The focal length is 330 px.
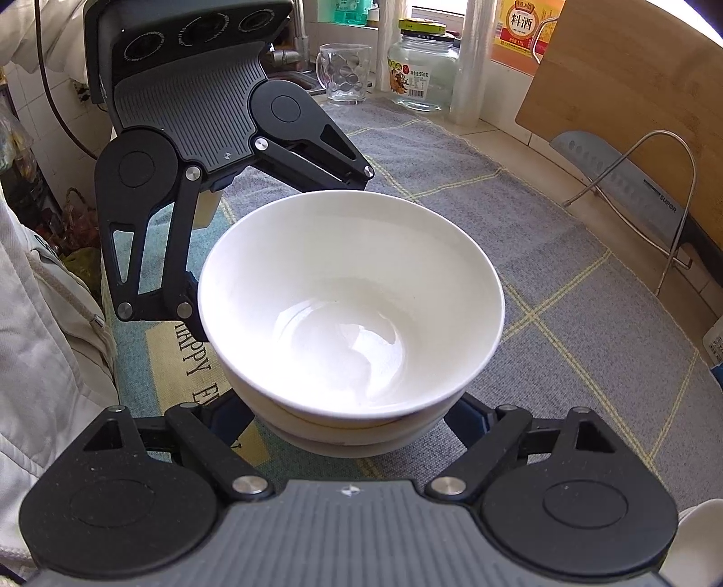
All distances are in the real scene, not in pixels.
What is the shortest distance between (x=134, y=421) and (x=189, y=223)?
0.09m

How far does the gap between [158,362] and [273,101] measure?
173 mm

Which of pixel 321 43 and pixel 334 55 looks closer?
pixel 334 55

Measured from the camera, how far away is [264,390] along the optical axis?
79mm

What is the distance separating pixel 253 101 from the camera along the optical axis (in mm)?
144

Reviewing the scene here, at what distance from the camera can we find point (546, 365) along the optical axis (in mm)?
195

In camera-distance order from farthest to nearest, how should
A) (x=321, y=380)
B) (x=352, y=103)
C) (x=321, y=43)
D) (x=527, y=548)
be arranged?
(x=321, y=43), (x=352, y=103), (x=321, y=380), (x=527, y=548)

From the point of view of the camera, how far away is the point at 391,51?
0.40 metres

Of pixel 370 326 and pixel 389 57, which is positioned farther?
pixel 389 57

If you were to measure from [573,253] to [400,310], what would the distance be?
0.745ft

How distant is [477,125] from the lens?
43.3 centimetres

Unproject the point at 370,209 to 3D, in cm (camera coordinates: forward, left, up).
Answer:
(14.7, -0.9, 4.6)

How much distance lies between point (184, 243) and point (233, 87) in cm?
8.6

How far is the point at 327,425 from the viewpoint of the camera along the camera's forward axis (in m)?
0.09

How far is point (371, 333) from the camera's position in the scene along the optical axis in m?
0.15

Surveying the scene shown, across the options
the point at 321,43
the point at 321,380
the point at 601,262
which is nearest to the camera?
the point at 321,380

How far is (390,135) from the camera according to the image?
0.38 metres

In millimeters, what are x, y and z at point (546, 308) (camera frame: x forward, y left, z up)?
(223, -148, 1)

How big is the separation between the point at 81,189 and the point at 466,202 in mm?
2017

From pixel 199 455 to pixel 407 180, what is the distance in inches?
12.22

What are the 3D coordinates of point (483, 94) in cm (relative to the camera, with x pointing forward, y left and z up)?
(38.6, -19.4, 31.3)

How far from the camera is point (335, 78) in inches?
16.29
